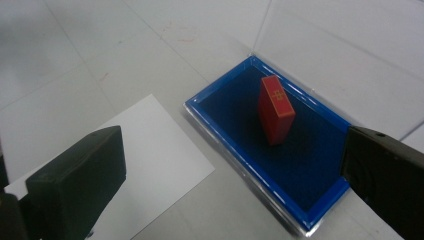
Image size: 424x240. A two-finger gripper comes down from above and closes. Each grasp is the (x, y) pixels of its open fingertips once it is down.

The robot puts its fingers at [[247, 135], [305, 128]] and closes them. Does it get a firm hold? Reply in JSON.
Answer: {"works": true}

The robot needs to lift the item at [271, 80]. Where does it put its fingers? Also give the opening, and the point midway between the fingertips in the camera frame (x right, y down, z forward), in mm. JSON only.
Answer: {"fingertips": [[238, 100], [308, 141]], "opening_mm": 60, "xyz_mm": [44, 0, 161]}

